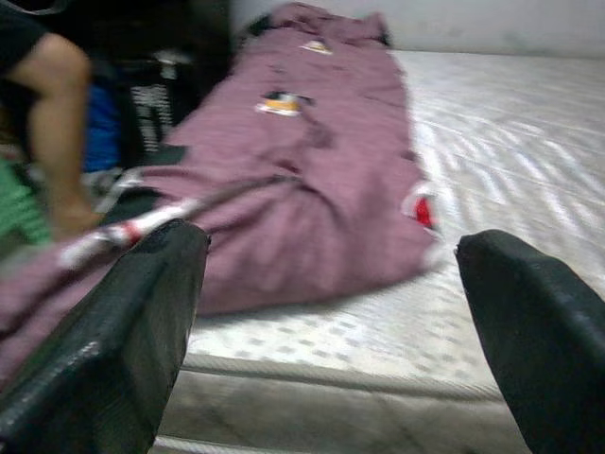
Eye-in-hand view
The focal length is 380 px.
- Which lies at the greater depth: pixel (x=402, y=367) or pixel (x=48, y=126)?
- I think pixel (x=48, y=126).
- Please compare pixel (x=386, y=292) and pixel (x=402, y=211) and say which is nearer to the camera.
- Should be pixel (x=386, y=292).
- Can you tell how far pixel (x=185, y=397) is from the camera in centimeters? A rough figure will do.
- Looks like 30 centimetres.
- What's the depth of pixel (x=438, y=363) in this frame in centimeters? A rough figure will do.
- Roughly 31 centimetres.
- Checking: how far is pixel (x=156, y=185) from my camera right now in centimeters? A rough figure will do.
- The camera is 49 centimetres from pixel (x=156, y=185).
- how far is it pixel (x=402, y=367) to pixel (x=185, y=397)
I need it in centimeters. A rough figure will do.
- approx 17 centimetres
